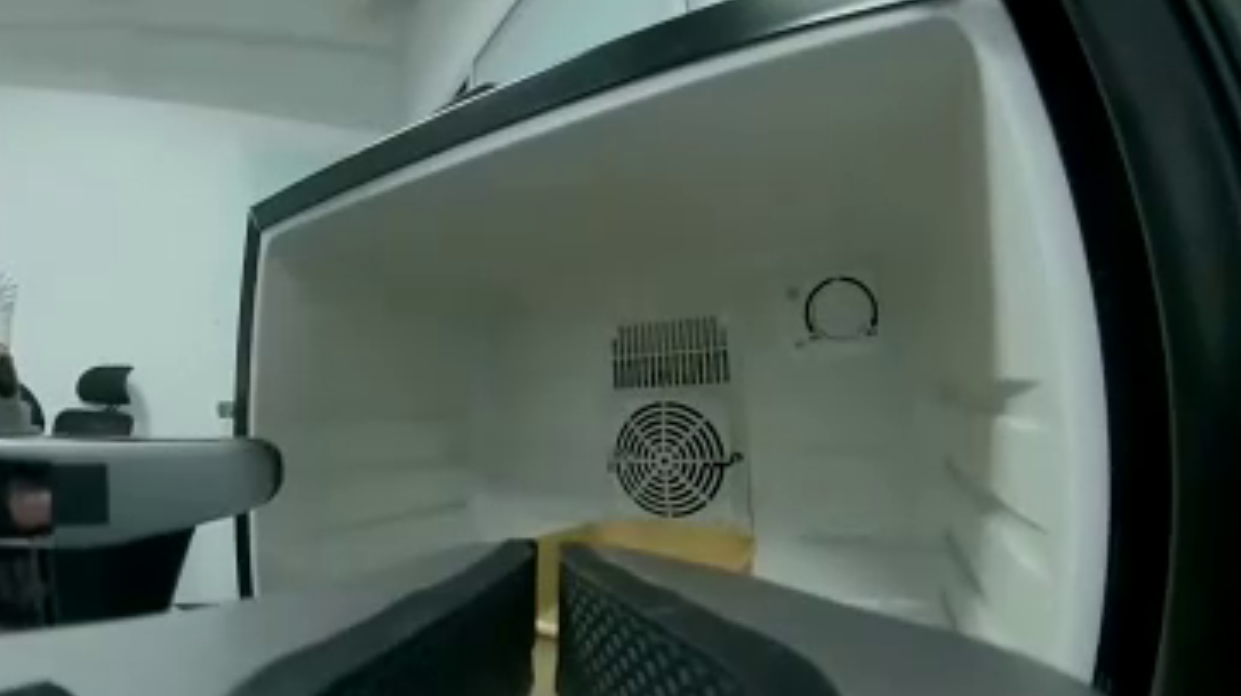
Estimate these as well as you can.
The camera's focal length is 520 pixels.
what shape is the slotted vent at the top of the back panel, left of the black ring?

It's roughly rectangular, with narrow vertical slots.

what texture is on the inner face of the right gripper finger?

It has a dark textured pattern of small raised diamond-like shapes.

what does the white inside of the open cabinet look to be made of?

Moulded white plastic

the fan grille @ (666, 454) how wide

8.4 cm.

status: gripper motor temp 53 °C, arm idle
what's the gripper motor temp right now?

53 °C

